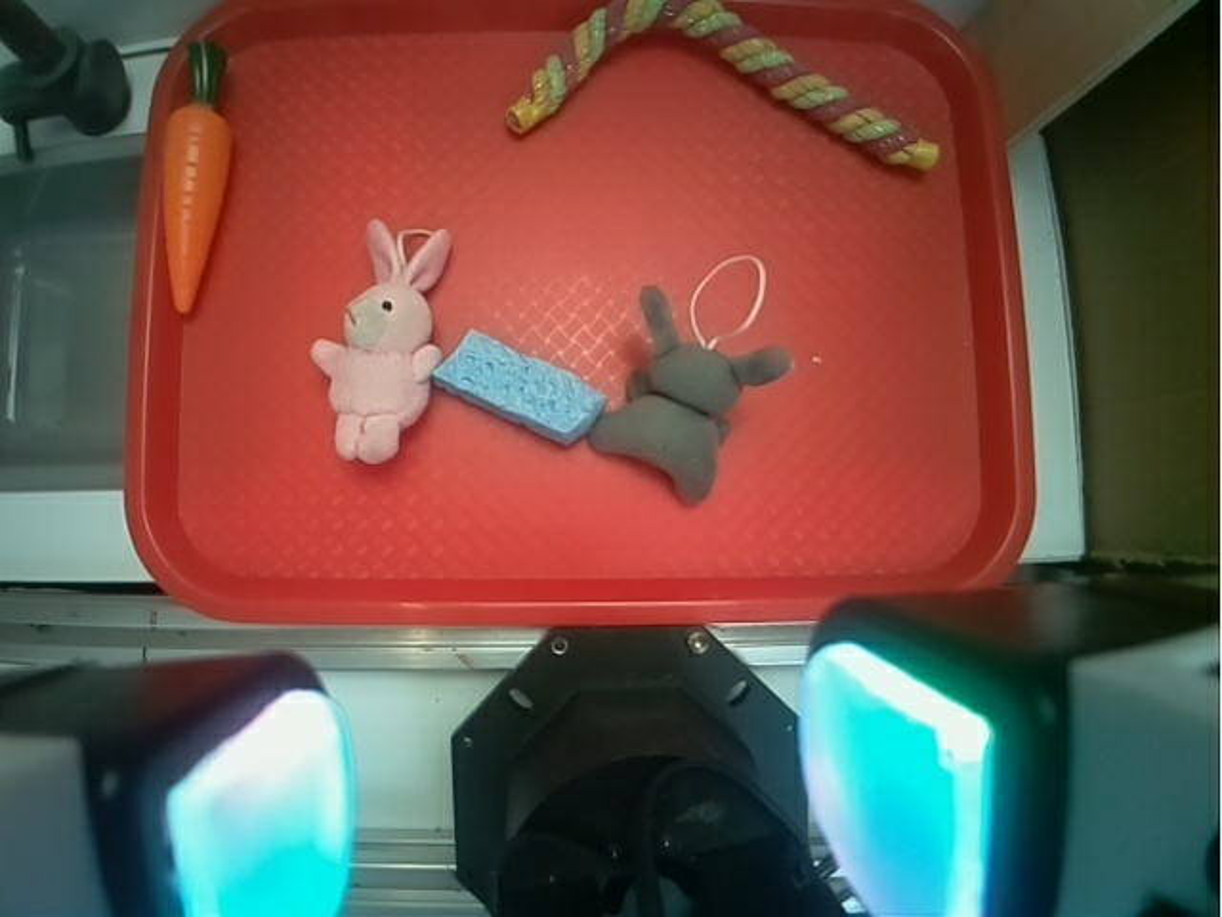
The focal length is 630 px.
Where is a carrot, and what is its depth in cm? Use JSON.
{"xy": [193, 182], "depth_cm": 29.6}
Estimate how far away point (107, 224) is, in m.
0.323
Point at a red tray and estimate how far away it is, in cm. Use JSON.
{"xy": [575, 554], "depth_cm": 30.5}
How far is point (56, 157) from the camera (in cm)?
32.2
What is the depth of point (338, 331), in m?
0.310
